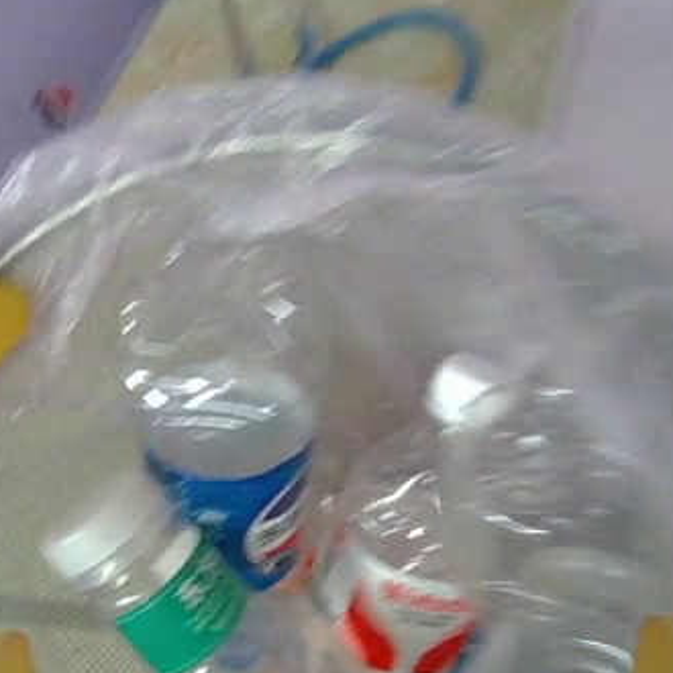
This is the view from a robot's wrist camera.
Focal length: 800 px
On the horizontal interval spanning the centers of the green-labelled bottle @ (172, 602) and the red-and-white-labelled bottle @ (398, 614), which end, left or right, is the green-labelled bottle @ (172, 602) at? -> left
If the red-and-white-labelled bottle @ (398, 614) were packed so it is in the same image column as the blue-labelled bottle @ (235, 476), would that mean pushing it left? -> yes
If the gripper's shell got scuffed by the green-labelled bottle @ (172, 602), which side, right or left in the camera's view, would the scuff most likely be on? -> left
